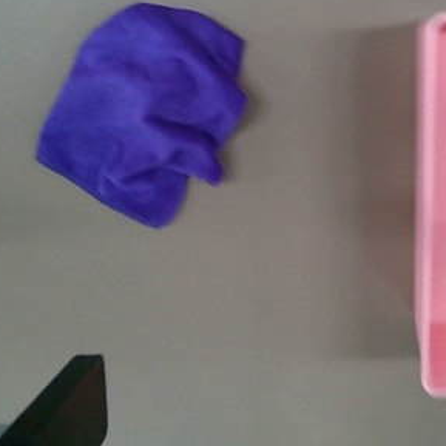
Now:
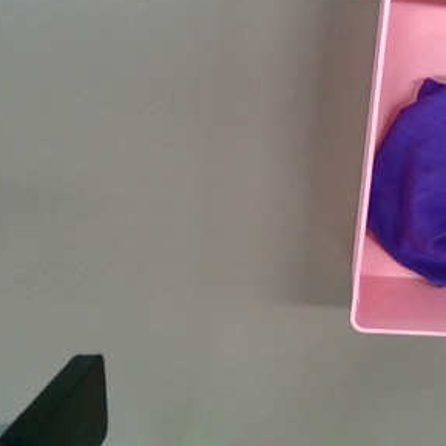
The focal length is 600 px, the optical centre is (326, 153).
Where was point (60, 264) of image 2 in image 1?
[110, 342]
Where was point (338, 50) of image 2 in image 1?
[378, 92]
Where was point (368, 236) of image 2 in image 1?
[433, 283]
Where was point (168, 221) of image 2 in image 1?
[216, 289]
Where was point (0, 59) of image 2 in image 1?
[24, 141]
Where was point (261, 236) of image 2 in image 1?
[315, 295]
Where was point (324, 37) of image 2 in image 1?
[361, 81]
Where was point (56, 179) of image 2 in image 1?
[95, 258]
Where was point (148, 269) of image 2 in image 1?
[201, 339]
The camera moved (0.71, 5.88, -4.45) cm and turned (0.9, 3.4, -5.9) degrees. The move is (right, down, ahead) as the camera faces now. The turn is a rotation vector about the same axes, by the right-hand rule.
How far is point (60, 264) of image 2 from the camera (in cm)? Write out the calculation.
Same point in image 1: (110, 342)
Lens distortion: small
With the camera's turn undone = (110, 342) rotated by (-0.9, -3.4, 5.9) degrees = (48, 331)
Parallax in y = 331 − 264 = 67 px
Pixels from centre = 331 − 153 = 178 px
Depth = (focal length × move down − pixels from centre × move ahead) ÷ parallax = (600 × 5.88 − 178 × (-4.45)) ÷ 67 = (3528 − (-792.1)) ÷ 67 = 4320.1 ÷ 67 = 64.5 cm
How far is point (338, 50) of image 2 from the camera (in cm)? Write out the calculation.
Same point in image 1: (378, 92)
Lens distortion: small
With the camera's turn undone = (378, 92) rotated by (-0.9, -3.4, 5.9) degrees = (348, 106)
Parallax in y = 106 − 50 = 56 px
Pixels from centre = 106 − 153 = -47 px
Depth = (focal length × move down − pixels from centre × move ahead) ÷ parallax = (600 × 5.88 − (-47) × (-4.45)) ÷ 56 = (3528 − 209.15) ÷ 56 = 3318.85 ÷ 56 = 59.3 cm
